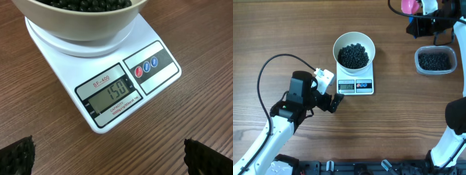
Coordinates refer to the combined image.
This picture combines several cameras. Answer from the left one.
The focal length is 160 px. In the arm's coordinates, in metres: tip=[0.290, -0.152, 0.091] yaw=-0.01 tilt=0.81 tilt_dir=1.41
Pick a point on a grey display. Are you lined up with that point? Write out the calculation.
Grey display: at (110, 95)
Spot straight below the gripper: (98, 147)
Gap right in the image ≈ 0.010 m
Gap up in the image ≈ 0.061 m
Image right, in the arm's axes = (cos(yaw), sin(yaw)) = (cos(-0.01), sin(-0.01)) = (1.000, -0.010)
Image up, in the arm's axes = (-sin(yaw), cos(yaw)) = (0.010, 1.000)
Move = gap right × image right + gap up × image up = 0.010 × (1.000, -0.010) + 0.061 × (0.010, 1.000) = (0.011, 0.061) m
New position = tip + move = (0.290, -0.152) + (0.011, 0.061) = (0.301, -0.091) m
Length of the move = √(0.011² + 0.061²) = 0.062 m
Lined up (within 0.02 m)? 0.062 ≥ 0.02, so no
